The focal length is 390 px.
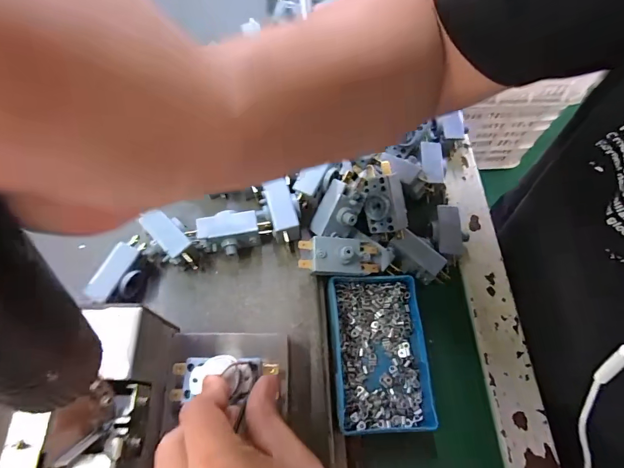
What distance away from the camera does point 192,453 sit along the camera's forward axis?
162 mm

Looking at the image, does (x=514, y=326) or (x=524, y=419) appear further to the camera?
(x=514, y=326)

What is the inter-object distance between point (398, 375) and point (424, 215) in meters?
0.146

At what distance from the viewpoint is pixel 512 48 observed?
0.227 meters

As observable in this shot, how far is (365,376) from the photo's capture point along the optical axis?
30.5 centimetres

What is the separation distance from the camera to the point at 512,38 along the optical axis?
223 mm

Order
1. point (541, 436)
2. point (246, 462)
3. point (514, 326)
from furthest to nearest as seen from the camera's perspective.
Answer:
point (514, 326) > point (541, 436) > point (246, 462)

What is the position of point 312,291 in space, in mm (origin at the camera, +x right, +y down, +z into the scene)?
(1, 46, 310)

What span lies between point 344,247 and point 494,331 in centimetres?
14.6

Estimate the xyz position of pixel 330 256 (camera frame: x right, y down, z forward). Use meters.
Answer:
(0.014, 0.017, 0.298)

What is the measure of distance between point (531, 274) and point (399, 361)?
131mm

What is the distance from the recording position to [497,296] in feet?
1.111

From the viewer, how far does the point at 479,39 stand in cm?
22.6

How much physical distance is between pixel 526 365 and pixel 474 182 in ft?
0.559

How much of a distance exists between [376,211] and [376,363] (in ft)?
0.398

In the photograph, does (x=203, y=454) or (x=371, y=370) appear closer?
(x=203, y=454)

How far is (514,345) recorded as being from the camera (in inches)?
12.69

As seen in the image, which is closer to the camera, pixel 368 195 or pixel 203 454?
pixel 203 454

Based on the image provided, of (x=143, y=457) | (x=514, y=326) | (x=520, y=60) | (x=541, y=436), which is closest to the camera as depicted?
(x=143, y=457)

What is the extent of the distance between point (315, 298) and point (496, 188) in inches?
16.42

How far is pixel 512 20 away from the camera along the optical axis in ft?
0.706

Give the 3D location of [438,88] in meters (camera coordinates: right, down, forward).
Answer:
(0.077, -0.089, 0.240)

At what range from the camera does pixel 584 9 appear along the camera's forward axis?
206 millimetres
